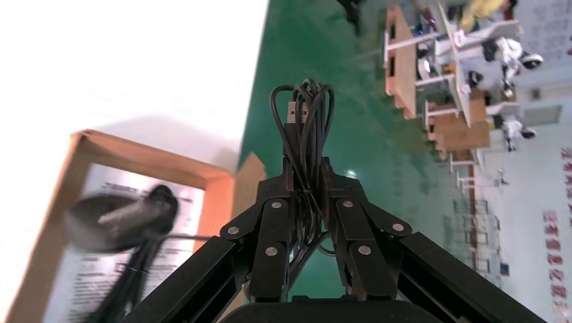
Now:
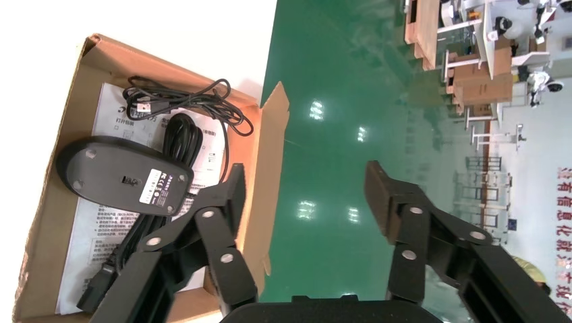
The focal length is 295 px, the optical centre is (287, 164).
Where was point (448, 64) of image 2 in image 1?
[428, 113]
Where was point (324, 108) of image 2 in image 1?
hidden
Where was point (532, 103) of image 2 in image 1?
[509, 149]
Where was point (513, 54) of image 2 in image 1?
[487, 104]
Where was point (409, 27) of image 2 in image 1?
[388, 81]
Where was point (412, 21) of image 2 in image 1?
[391, 75]
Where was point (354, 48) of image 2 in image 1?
[338, 100]
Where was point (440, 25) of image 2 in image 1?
[418, 78]
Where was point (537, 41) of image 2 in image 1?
[506, 93]
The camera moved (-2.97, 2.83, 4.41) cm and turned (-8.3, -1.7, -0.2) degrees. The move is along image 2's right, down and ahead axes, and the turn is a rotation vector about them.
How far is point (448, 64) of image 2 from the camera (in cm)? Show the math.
In image 1: (428, 113)
Lens distortion: small
With the camera's turn undone = (428, 113) rotated by (8.3, 1.7, 0.2) degrees = (445, 67)
Parallax in x = 445 - 448 = -3 px, too small to triangulate
Depth ≈ 431.6 cm
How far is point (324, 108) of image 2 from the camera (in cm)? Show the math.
In image 1: hidden, so can't triangulate
Depth ≈ 197.9 cm
